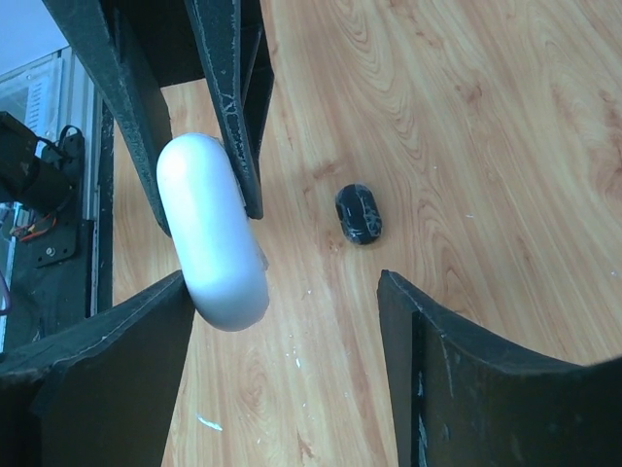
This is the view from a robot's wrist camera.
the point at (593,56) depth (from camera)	44.0 cm
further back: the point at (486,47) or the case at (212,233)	the point at (486,47)
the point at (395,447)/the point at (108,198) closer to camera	the point at (395,447)
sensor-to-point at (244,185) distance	14.2 cm
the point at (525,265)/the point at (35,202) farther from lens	the point at (35,202)
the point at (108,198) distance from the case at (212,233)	49.5 cm
